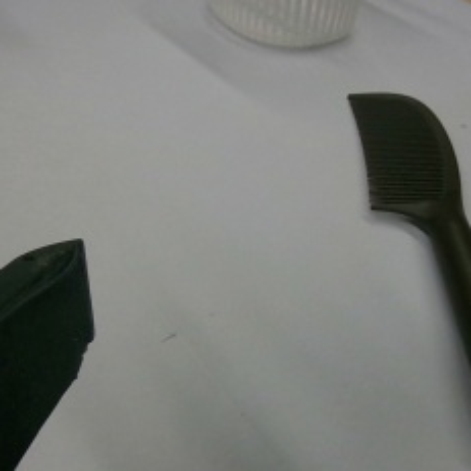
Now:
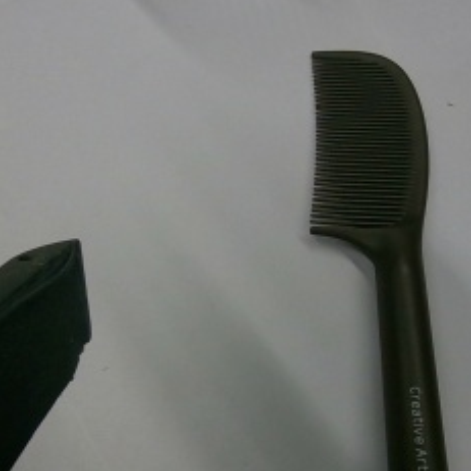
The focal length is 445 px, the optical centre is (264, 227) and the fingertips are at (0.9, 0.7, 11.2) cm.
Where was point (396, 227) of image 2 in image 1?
[440, 199]
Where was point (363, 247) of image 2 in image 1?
[415, 217]
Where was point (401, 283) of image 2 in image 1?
[453, 235]
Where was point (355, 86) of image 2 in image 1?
[386, 113]
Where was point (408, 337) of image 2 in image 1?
[469, 270]
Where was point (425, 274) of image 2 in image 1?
out of view
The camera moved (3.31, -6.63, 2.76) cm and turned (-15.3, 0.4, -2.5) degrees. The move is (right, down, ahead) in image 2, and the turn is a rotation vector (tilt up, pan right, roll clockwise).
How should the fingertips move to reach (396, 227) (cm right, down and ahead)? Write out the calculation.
Same point in image 1: (440, 199)
Lens distortion: small
Corrected for the turn = (440, 199) rotated by (15.3, -0.4, 2.5) degrees = (449, 83)
Parallax in y = 83 − 227 = -144 px
Pixels from centre = 83 − 227 = -144 px
Depth = (focal length × move down − pixels from centre × move ahead) / parallax = (445 × (-6.63) − (-144) × 2.76) / (-144) = (-2950.35 − (-397.44)) / (-144) = -2552.91 / (-144) = 17.7 cm
Right of the camera = (x − centre x) × depth / focal length = (396 − 264) × 17.7 / 445 = 5.3 cm
Down from the camera = (y − centre y) × depth / focal length = (227 − 227) × 17.7 / 445 = 0.0 cm
Offset = (right, down, depth) − fingertips = (5.3, 0.0, 17.7) − (0.9, 0.7, 11.2) = (4.4, -0.7, 6.5) cm
Between the fingers? no
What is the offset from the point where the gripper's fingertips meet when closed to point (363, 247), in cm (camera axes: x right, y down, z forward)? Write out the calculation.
Same point in image 1: (415, 217)
Lens distortion: small
Corrected for the turn = (415, 217) rotated by (15.3, -0.4, 2.5) degrees = (421, 102)
Parallax in y = 102 − 247 = -145 px
Pixels from centre = 102 − 227 = -125 px
Depth = (focal length × move down − pixels from centre × move ahead) / parallax = (445 × (-6.63) − (-125) × 2.76) / (-145) = (-2950.35 − (-345)) / (-145) = -2605.35 / (-145) = 18.0 cm
Right of the camera = (x − centre x) × depth / focal length = (363 − 264) × 18.0 / 445 = 4.0 cm
Down from the camera = (y − centre y) × depth / focal length = (247 − 227) × 18.0 / 445 = 0.8 cm
Offset = (right, down, depth) − fingertips = (4.0, 0.8, 18.0) − (0.9, 0.7, 11.2) = (3.1, 0.1, 6.8) cm
Between the fingers? no
